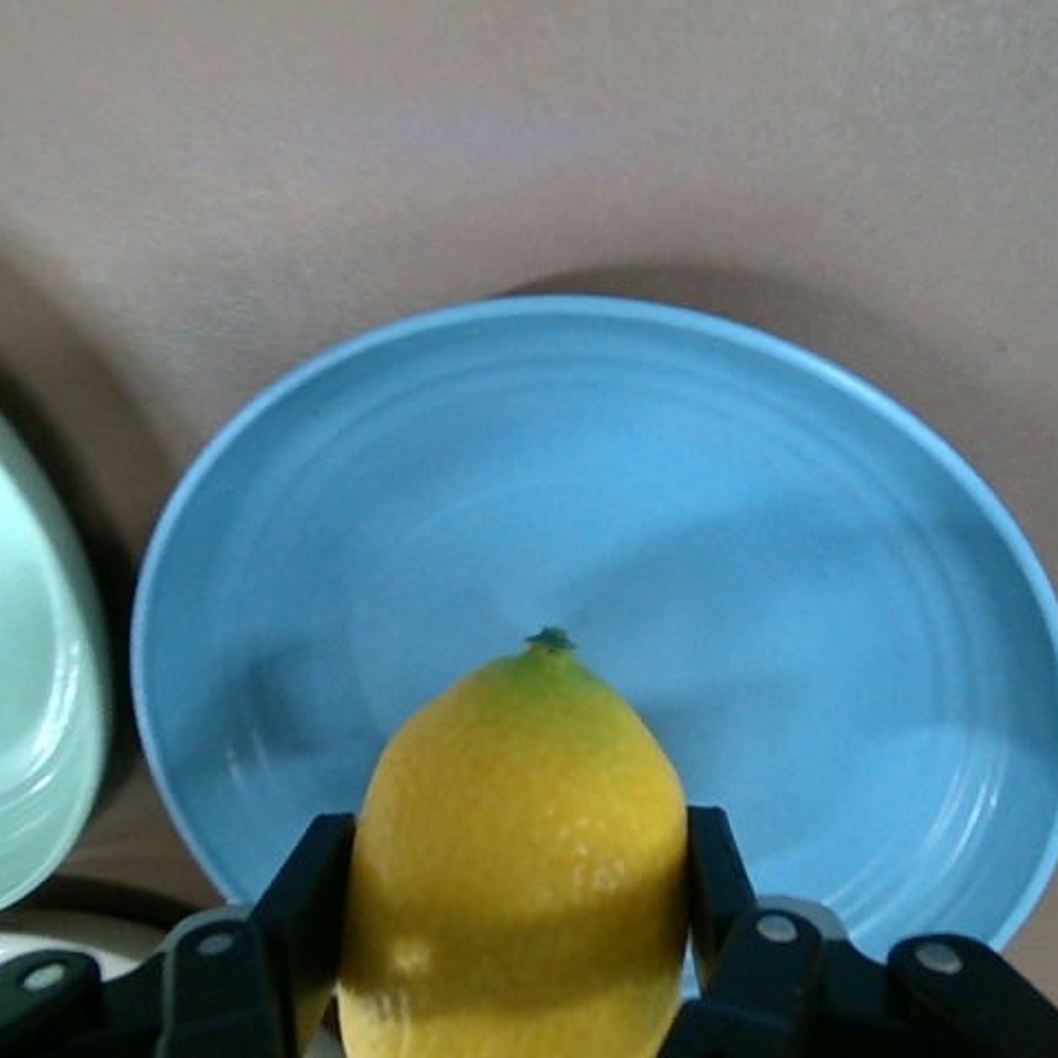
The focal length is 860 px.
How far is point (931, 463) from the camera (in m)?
0.160
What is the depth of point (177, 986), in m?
0.102
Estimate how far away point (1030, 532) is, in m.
0.172
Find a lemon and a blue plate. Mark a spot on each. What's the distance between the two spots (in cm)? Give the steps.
Lemon: at (519, 893), depth: about 11.7 cm
Blue plate: at (759, 545), depth: about 17.0 cm
Difference in the image plane: about 6.5 cm
Depth difference = 17.0 - 11.7 = 5.3 cm
Distance = sqrt(difference in the image plane^2 + depth difference^2) = sqrt(6.5^2 + 5.3^2) = 8.4 cm
